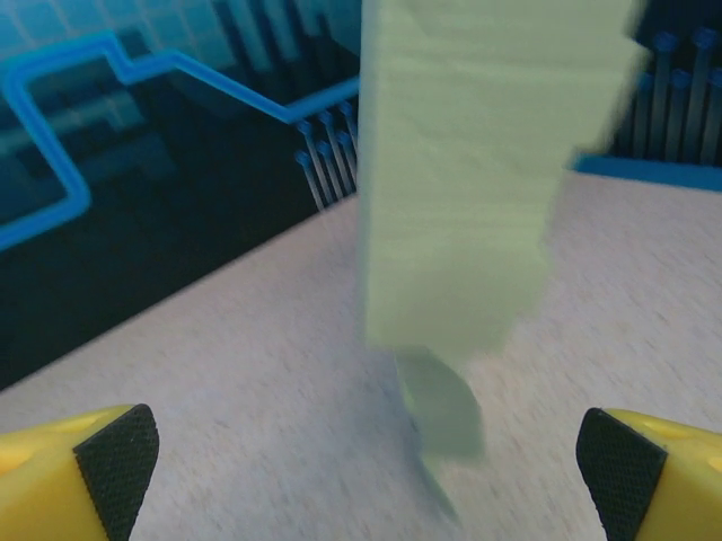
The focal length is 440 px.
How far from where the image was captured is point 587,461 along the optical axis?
9.0 centimetres

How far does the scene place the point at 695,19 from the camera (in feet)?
1.439

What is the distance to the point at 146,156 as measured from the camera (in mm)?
504

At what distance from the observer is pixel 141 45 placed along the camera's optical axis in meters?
0.472

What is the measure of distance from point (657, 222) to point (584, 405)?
0.238 meters

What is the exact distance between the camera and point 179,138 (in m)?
0.521

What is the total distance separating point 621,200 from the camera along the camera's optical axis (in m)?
0.471

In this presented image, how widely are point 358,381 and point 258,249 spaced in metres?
0.315

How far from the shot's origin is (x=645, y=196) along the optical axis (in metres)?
0.462

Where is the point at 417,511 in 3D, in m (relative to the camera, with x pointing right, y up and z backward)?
(0.034, -0.142, -0.257)

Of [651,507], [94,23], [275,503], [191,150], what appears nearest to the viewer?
[651,507]

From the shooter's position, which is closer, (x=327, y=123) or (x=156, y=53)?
(x=156, y=53)

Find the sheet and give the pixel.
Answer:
(474, 180)

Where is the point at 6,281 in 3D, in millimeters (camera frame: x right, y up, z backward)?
(-375, -12, -459)

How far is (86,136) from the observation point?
0.466 metres

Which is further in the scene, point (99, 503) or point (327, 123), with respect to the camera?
point (327, 123)

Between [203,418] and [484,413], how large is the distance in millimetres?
229

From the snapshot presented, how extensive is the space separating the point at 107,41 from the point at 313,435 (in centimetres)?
44.9
